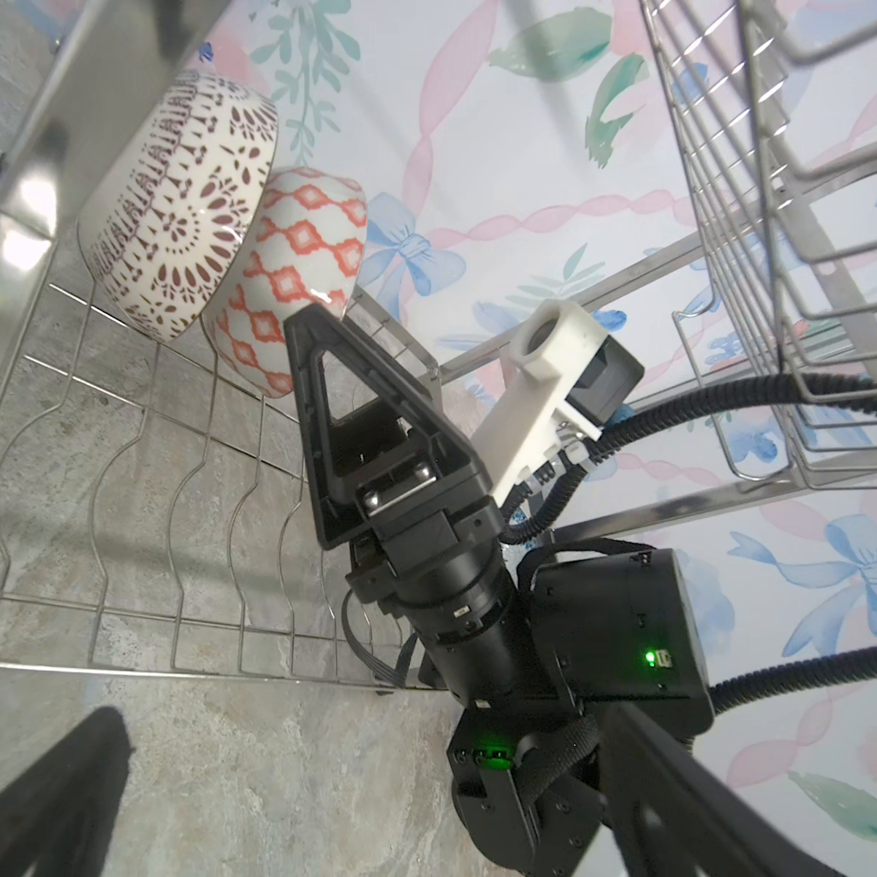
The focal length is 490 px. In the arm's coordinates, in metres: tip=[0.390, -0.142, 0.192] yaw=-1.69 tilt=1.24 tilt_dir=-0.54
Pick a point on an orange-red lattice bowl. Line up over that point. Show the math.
Orange-red lattice bowl: at (290, 265)
Spot straight below the gripper: (5, 767)
Gap right in the image ≈ -0.002 m
Gap up in the image ≈ 0.156 m
Image right, in the arm's axes = (cos(yaw), sin(yaw)) = (cos(-1.69), sin(-1.69)) = (-0.119, -0.993)
Image up, in the arm's axes = (-sin(yaw), cos(yaw)) = (0.993, -0.119)
Move = gap right × image right + gap up × image up = -0.002 × (-0.119, -0.993) + 0.156 × (0.993, -0.119) = (0.155, -0.017) m
Target = tip + move = (0.390, -0.142) + (0.155, -0.017) = (0.545, -0.159) m
Length of the move = √(0.155² + (-0.017)²) = 0.156 m
Lined up already (within 0.02 m)? 0.156 ≥ 0.02, so no
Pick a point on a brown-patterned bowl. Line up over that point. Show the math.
Brown-patterned bowl: at (177, 220)
Spot straight below the gripper: (5, 767)
Gap right in the image ≈ -0.042 m (measured in the arm's xy plane; from this camera angle, the point appears right of the landing spot)
Gap up in the image ≈ 0.155 m
Image right, in the arm's axes = (cos(yaw), sin(yaw)) = (cos(-1.69), sin(-1.69)) = (-0.119, -0.993)
Image up, in the arm's axes = (-sin(yaw), cos(yaw)) = (0.993, -0.119)
Move = gap right × image right + gap up × image up = -0.042 × (-0.119, -0.993) + 0.155 × (0.993, -0.119) = (0.159, 0.023) m
Target = tip + move = (0.390, -0.142) + (0.159, 0.023) = (0.549, -0.119) m
Length of the move = √(0.159² + 0.023²) = 0.161 m
Lined up already (within 0.02 m)? 0.161 ≥ 0.02, so no
